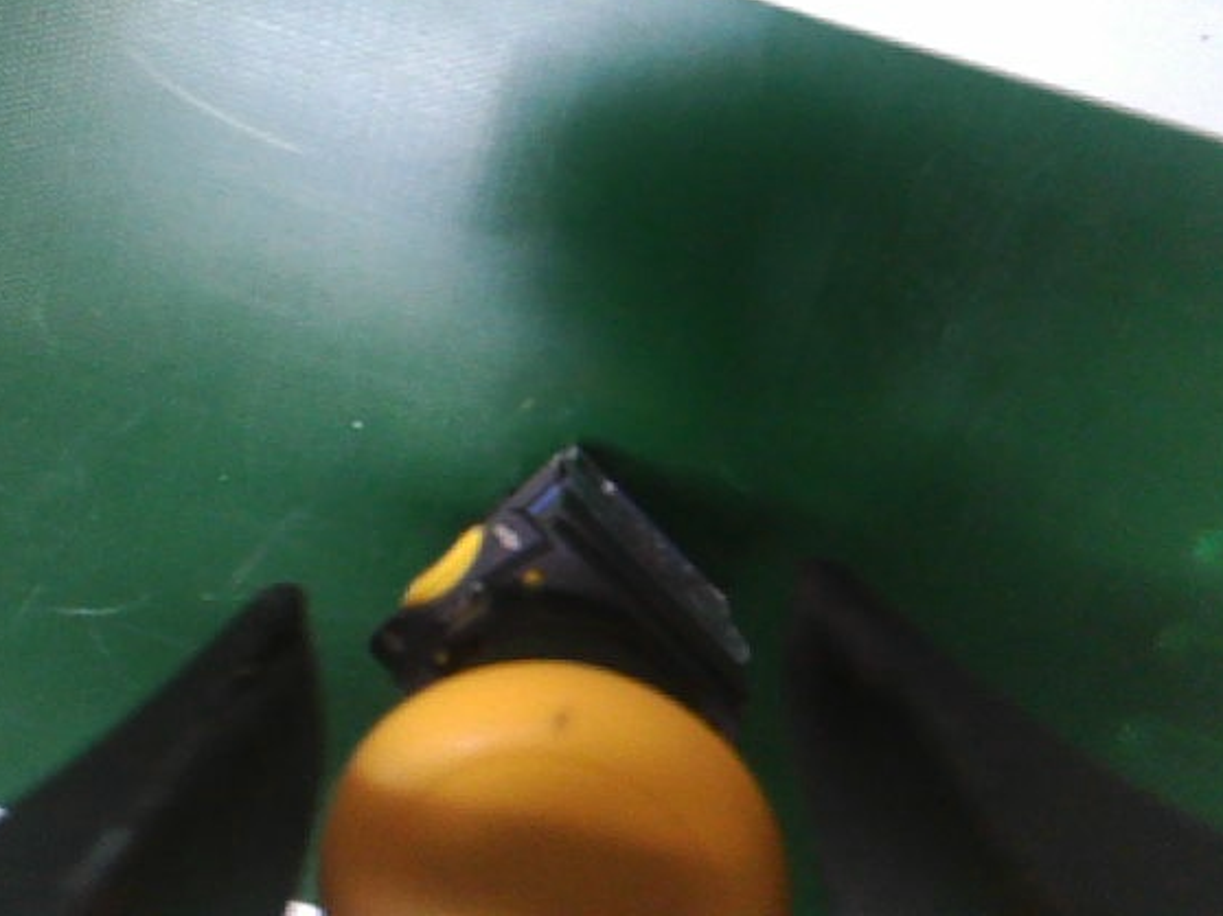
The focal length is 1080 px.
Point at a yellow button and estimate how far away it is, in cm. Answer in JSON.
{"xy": [439, 577], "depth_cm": 12.1}
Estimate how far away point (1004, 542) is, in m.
0.150
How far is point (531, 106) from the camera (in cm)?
14.5
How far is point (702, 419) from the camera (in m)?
0.150
